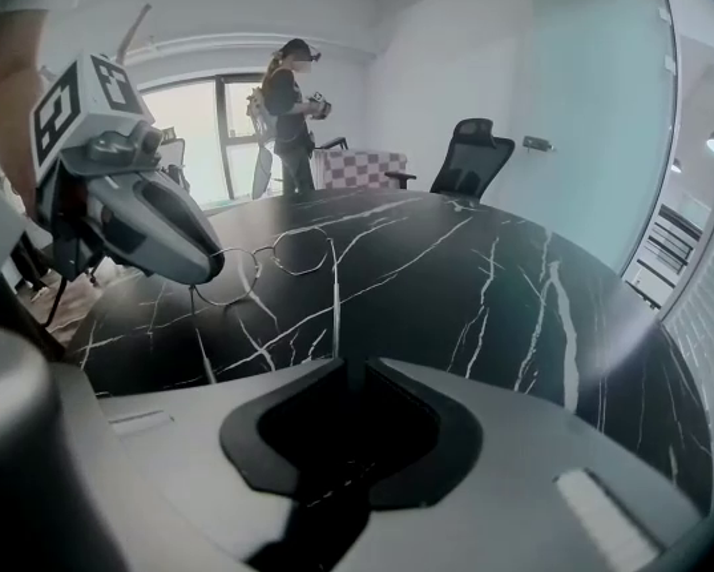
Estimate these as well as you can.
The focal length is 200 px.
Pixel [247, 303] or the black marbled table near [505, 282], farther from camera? The black marbled table near [505, 282], by depth.
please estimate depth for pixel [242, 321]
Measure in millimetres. Its depth is about 149 millimetres.
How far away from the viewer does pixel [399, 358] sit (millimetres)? Somewhere near 131 millimetres.
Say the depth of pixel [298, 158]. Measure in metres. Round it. Around 1.27 metres.
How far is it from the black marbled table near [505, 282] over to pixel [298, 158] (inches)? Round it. The distance is about 61 inches.
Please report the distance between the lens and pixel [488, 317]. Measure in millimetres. The camera is 157 millimetres from pixel [488, 317].
